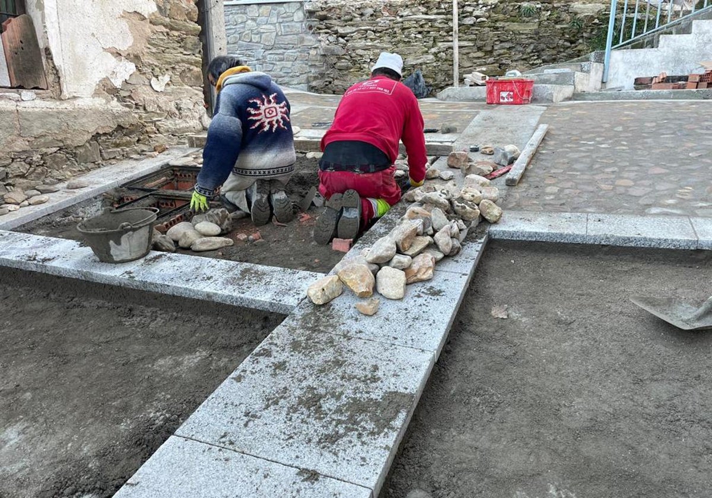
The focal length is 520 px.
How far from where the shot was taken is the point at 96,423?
204 centimetres

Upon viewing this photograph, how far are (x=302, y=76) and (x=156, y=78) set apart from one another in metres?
7.00

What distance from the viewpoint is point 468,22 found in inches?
451

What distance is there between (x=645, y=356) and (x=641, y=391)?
26cm

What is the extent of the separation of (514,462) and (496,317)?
3.14 ft

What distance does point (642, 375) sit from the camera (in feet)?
6.99

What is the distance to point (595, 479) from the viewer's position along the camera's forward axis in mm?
1663

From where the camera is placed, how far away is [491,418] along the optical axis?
1939mm

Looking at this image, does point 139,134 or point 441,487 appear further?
point 139,134

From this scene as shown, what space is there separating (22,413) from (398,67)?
3.12 m

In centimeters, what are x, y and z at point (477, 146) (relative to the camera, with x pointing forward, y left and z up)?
(546, -128, 108)

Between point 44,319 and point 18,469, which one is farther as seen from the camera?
point 44,319

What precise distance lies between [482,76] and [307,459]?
974cm

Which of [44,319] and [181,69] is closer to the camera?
[44,319]

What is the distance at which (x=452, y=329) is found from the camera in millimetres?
2500

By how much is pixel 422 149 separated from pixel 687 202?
1.88m

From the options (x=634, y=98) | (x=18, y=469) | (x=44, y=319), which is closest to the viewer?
(x=18, y=469)

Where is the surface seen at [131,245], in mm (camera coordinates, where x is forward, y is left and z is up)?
(3047, 1311, 23)

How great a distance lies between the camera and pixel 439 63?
466 inches

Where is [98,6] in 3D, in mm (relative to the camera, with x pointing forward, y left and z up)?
(5145, 2536, 2395)

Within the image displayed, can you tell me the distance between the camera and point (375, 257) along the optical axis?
2.66 metres

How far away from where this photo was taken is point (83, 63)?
5.09m

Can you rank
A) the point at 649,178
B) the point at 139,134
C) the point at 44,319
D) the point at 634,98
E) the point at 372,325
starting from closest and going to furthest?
the point at 372,325 → the point at 44,319 → the point at 649,178 → the point at 139,134 → the point at 634,98
